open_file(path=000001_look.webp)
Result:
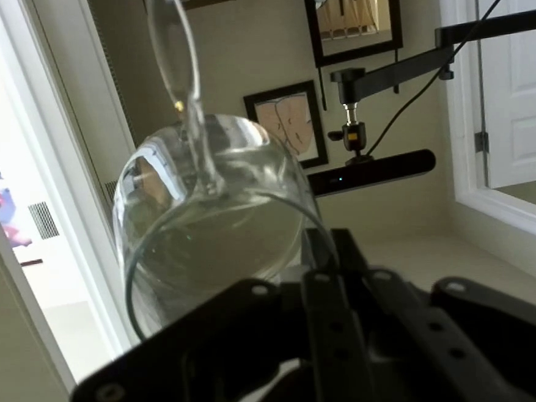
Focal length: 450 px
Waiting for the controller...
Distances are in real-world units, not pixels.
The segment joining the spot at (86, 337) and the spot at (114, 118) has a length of 0.96 metres.
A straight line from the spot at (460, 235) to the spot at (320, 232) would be 2.03 metres long.
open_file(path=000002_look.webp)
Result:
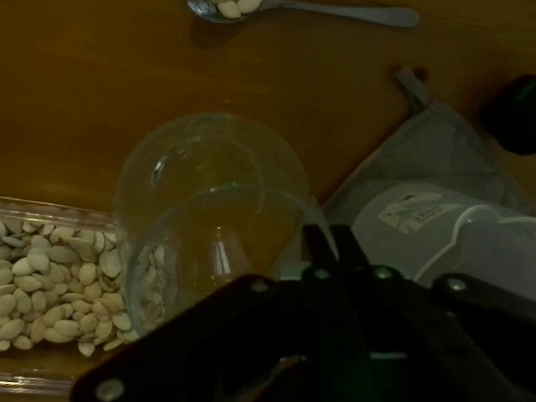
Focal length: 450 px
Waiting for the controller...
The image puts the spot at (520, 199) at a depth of 0.40 metres.
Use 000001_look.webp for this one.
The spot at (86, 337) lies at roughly 1.81 metres from the camera.
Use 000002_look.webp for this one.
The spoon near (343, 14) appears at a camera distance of 0.33 metres.
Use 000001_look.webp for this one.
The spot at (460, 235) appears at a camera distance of 2.01 metres.
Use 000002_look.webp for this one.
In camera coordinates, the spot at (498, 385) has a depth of 0.08 metres.
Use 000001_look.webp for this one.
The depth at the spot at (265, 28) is 1.77 metres.
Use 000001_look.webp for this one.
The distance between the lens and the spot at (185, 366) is 0.09 metres.
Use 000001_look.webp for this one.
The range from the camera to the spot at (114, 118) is 1.39 metres.
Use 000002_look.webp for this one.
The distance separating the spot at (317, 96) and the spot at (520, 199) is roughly 0.21 metres.
